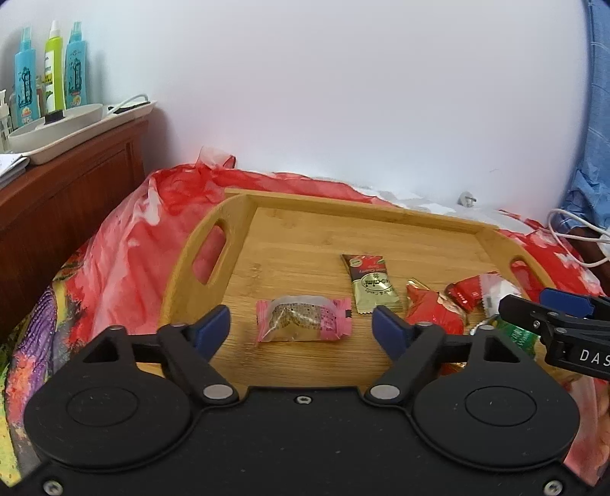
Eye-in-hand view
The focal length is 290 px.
In which direction, rightward or leftward from the camera, would a sideways sweep of the red snack packet at <429, 307> bring it into contact with the pink packet at <286, 317>? leftward
If the two objects switched spots, which would shift right in the camera's view, the red snack packet at <429, 307> or the pink packet at <286, 317>? the pink packet
